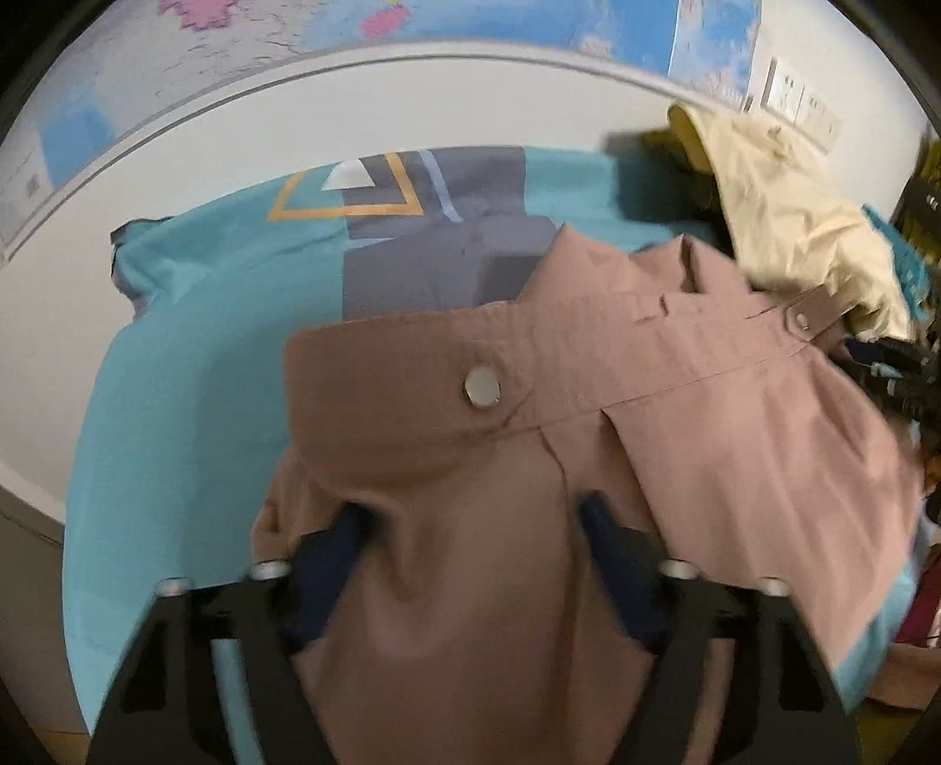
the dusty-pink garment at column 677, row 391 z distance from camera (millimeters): 128
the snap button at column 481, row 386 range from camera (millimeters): 111
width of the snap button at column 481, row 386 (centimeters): 1
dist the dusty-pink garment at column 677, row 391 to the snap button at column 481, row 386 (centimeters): 8
